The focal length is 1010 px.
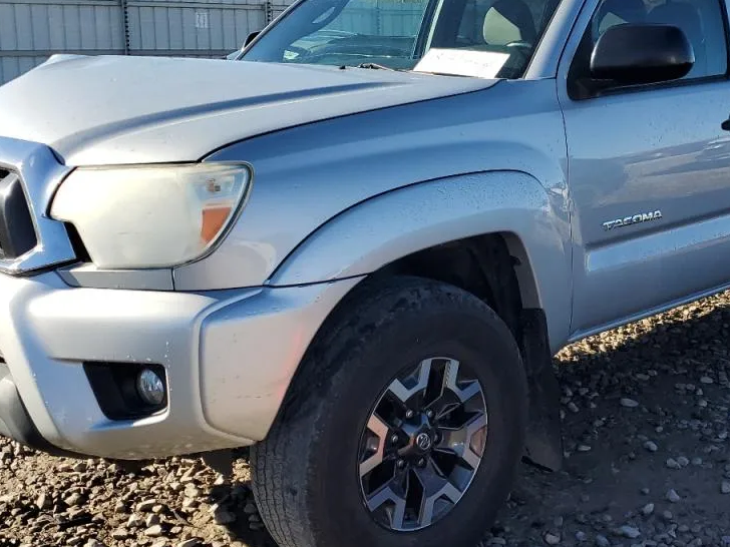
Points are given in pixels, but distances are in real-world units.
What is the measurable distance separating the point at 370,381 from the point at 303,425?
0.68ft

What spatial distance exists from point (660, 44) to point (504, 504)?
5.15 feet

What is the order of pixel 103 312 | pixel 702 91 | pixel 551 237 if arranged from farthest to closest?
pixel 702 91 → pixel 551 237 → pixel 103 312

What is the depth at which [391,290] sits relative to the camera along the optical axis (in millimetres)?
2788

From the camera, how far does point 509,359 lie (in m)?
3.01

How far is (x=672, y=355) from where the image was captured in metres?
4.99

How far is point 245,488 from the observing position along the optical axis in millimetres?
3658

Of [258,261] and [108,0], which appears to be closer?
[258,261]

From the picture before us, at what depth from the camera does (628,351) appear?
5.07 meters

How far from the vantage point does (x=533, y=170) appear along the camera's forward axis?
10.2 ft

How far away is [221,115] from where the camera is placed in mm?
2771

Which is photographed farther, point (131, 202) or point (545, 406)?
point (545, 406)

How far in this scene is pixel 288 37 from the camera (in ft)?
13.6

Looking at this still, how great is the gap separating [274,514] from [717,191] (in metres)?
2.13

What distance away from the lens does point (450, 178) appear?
2.87m

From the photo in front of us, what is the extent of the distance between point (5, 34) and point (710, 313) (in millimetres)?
19301

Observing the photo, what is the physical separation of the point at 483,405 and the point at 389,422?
1.05 ft

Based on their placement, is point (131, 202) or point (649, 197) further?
point (649, 197)

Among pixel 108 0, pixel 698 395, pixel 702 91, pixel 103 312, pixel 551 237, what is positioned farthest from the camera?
pixel 108 0

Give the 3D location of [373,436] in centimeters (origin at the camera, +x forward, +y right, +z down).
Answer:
(279, 3, 44)

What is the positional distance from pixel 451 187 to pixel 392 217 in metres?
0.25

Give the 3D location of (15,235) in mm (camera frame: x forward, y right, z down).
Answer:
(2716, -909, -100)

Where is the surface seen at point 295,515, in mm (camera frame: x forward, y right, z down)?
(2674, -178, 628)
